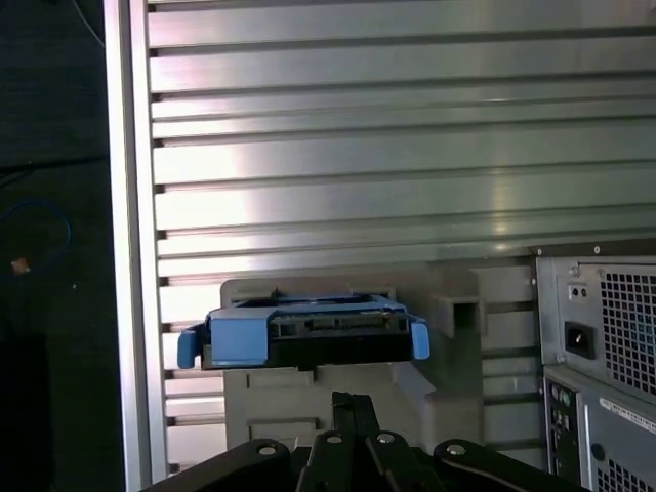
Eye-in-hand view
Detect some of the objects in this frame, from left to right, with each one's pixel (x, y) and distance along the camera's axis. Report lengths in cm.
- blue hard drive caddy: [277, 330]; 19.3 cm
- gray metal computer case: [597, 302]; 29.2 cm

